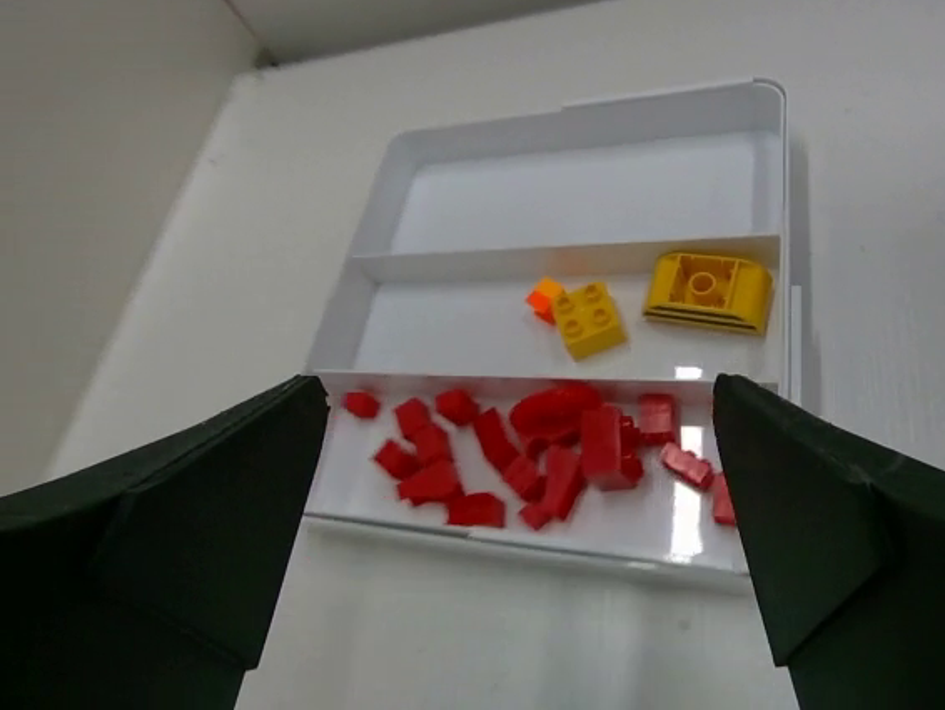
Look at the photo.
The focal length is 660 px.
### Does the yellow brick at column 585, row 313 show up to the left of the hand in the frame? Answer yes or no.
No.

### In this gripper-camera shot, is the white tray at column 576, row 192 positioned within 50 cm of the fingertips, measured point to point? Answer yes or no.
Yes.

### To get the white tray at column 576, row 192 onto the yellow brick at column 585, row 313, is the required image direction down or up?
down

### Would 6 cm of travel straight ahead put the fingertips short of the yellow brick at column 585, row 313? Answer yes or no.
Yes.

